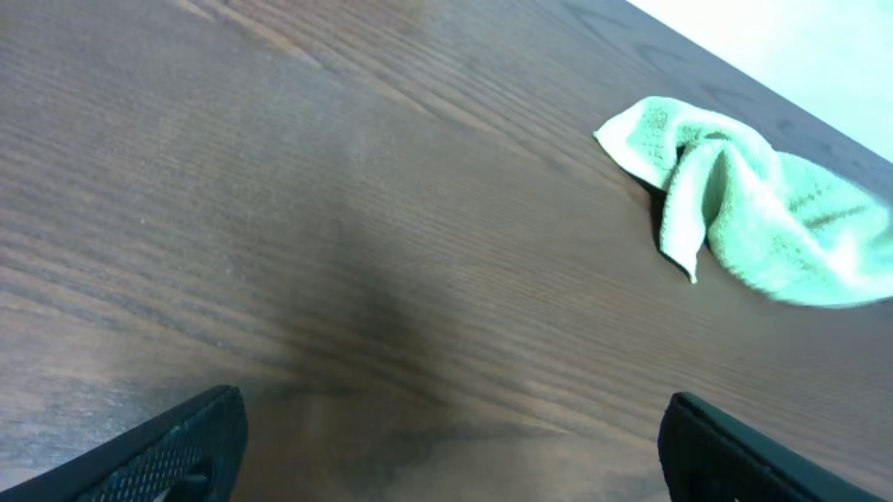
In 3D, how far are the fingertips from the light-green cloth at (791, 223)?
A. 24.4 inches B. 14.1 inches
Answer: B
